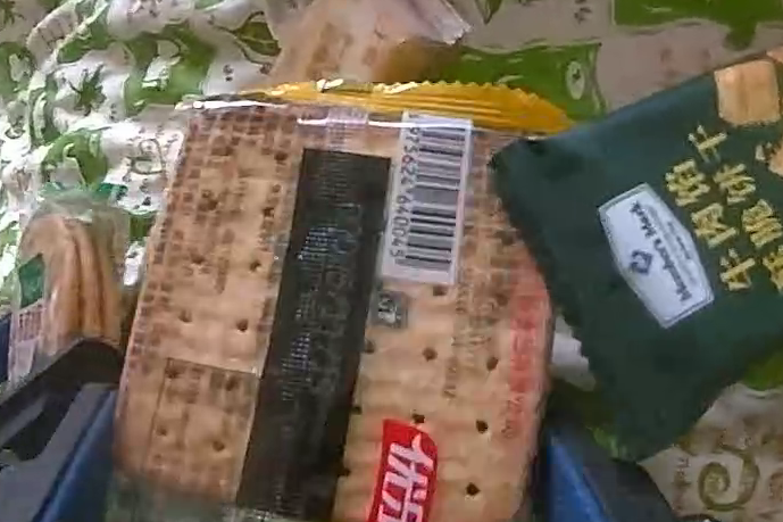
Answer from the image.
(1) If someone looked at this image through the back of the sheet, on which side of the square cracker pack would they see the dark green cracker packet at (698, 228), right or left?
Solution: left
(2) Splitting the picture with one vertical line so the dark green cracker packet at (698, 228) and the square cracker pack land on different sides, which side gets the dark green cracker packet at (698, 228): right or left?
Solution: right
